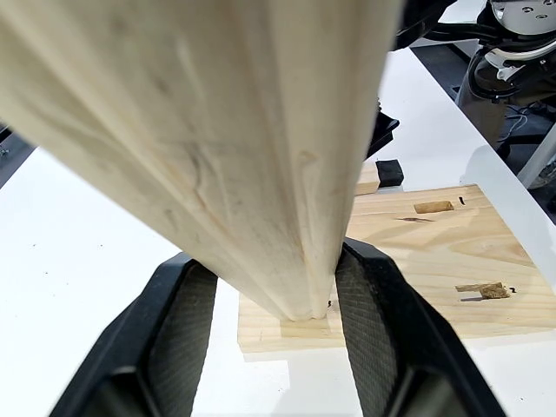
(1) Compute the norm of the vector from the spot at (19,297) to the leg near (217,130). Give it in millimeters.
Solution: 341 mm
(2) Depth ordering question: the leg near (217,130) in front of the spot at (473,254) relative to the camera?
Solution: Yes
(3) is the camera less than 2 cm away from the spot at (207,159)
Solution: No
